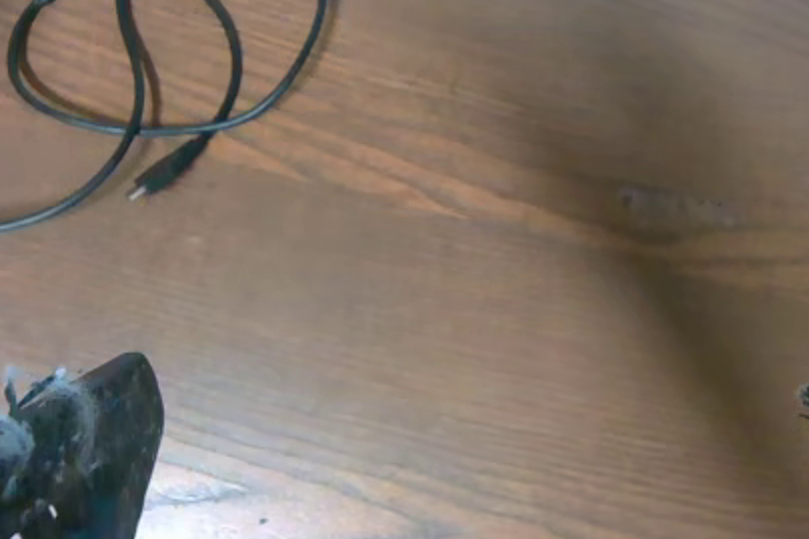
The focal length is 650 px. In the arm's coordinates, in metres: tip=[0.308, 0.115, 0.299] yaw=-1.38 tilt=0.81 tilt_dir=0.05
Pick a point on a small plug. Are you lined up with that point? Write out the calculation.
Small plug: pixel (173, 165)
Spot straight below the gripper: (386, 429)
Gap right in the image: about -0.143 m
Gap up in the image: about 0.152 m
Image right, in the arm's axes = (cos(yaw), sin(yaw)) = (cos(-1.38), sin(-1.38)) = (0.190, -0.982)
Image up, in the arm's axes = (-sin(yaw), cos(yaw)) = (0.982, 0.190)
Move = gap right * image right + gap up * image up = -0.143 * (0.190, -0.982) + 0.152 * (0.982, 0.190) = (0.122, 0.169) m
New position = tip + move = (0.308, 0.115) + (0.122, 0.169) = (0.430, 0.284) m
Distance to move = sqrt(0.122^2 + 0.169^2) = 0.208 m
Lined up (within 0.02 m)? 0.208 >= 0.02, so no
